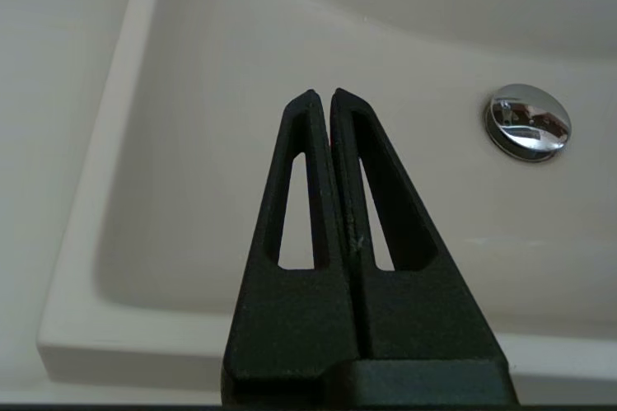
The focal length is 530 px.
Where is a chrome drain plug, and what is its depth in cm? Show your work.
Location: (525, 115)
Edge pixels: (496, 92), (557, 153)
Apparent size = √((557 - 496)² + (153 - 92)²) = 86 px
Real size ≈ 6.9 cm
Depth = focal length × real size / apparent size = 530 × 6.9 / 86 = 42.5 cm
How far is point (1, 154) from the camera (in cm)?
32.1
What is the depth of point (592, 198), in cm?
41.6
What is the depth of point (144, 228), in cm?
28.8
